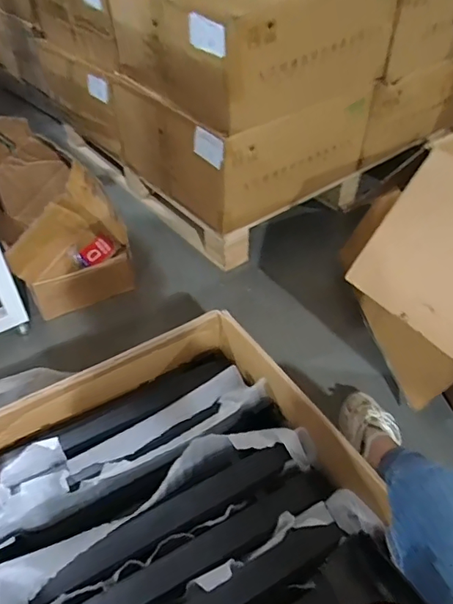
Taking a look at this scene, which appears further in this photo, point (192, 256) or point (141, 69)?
point (192, 256)

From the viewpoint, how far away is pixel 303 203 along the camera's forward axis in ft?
5.16

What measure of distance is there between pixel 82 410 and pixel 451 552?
0.64 m

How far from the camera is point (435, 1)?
128.9 centimetres

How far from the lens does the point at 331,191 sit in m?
1.59

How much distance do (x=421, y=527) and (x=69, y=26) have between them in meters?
1.65

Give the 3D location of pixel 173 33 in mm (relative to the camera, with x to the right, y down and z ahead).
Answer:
(-122, -615, 1090)

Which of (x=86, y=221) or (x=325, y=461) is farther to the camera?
(x=86, y=221)

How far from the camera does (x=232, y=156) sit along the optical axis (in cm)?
114.1

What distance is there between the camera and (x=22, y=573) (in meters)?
0.62

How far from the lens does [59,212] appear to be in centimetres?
108.4

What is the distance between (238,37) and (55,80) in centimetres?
99.5

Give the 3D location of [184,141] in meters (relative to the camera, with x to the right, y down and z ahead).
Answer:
(-0.109, -0.416, 1.237)

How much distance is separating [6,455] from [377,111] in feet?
4.38

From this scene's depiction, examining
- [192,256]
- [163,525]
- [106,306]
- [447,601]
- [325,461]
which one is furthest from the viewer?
[192,256]

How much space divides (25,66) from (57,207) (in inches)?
51.08

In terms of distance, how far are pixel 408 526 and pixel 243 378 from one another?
1.432ft

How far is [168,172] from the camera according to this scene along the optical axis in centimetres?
137.7

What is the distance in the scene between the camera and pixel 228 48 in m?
1.00

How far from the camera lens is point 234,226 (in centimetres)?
129.8

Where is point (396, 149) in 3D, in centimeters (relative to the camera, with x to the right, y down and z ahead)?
(60.8, -54.5, 170.0)

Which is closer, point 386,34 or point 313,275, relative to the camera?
point 386,34

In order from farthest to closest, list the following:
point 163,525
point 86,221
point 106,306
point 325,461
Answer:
point 106,306 > point 86,221 > point 325,461 > point 163,525
